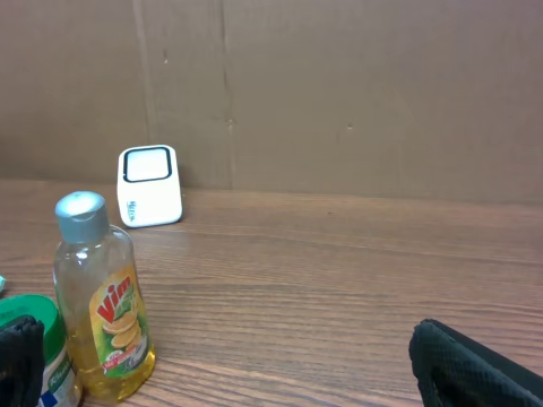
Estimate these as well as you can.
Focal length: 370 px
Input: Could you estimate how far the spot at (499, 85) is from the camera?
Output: About 517 millimeters.
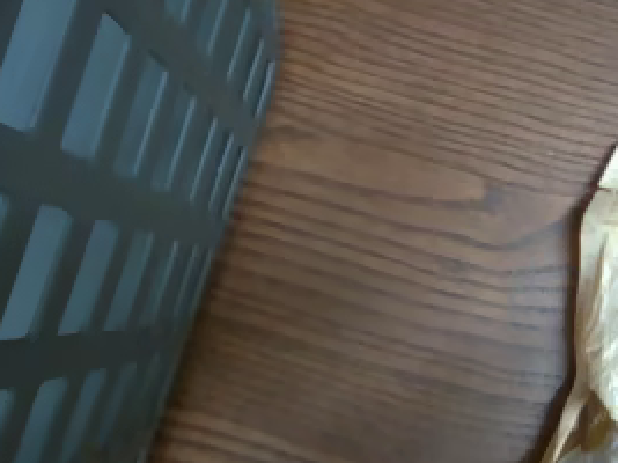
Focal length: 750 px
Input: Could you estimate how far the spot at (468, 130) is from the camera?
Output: About 303 millimeters.
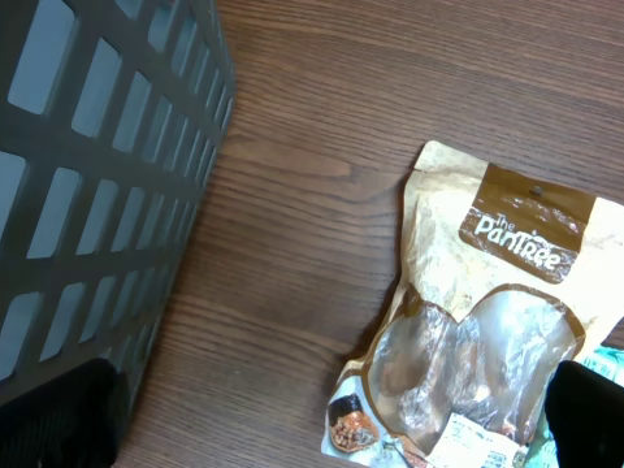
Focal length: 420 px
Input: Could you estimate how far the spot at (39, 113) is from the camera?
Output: About 116 millimeters.
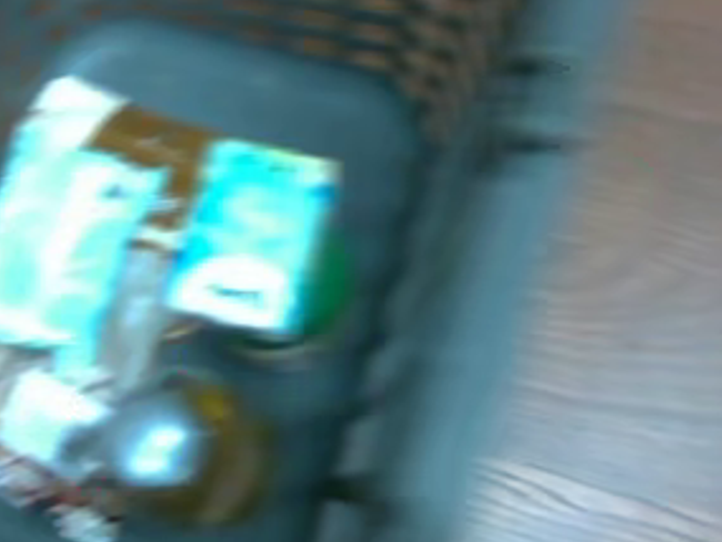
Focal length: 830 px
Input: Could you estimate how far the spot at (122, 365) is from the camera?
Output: About 397 millimeters.
